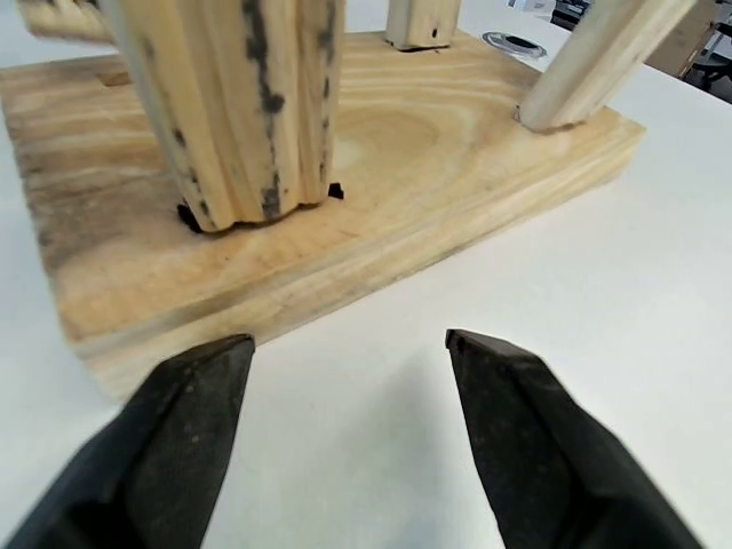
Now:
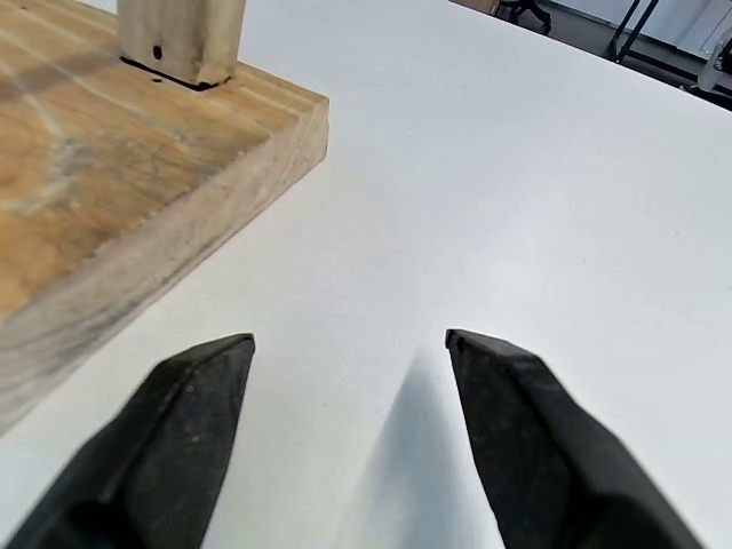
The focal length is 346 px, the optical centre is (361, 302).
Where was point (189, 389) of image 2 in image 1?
on the gripper
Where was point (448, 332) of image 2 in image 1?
on the gripper
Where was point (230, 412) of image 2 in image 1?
on the gripper
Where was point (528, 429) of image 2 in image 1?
on the gripper
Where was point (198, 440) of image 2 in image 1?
on the gripper
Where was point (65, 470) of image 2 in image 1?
on the gripper
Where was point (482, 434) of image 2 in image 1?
on the gripper
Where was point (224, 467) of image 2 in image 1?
on the gripper
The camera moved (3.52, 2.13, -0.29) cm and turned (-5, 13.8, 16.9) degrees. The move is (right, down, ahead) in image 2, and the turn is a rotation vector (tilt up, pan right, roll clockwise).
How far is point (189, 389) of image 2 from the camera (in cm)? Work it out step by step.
Same point in image 1: it moves with the camera, so can't triangulate
Depth ≈ 6.6 cm
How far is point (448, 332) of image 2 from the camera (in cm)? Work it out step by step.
Same point in image 1: it moves with the camera, so can't triangulate
Depth ≈ 9.6 cm
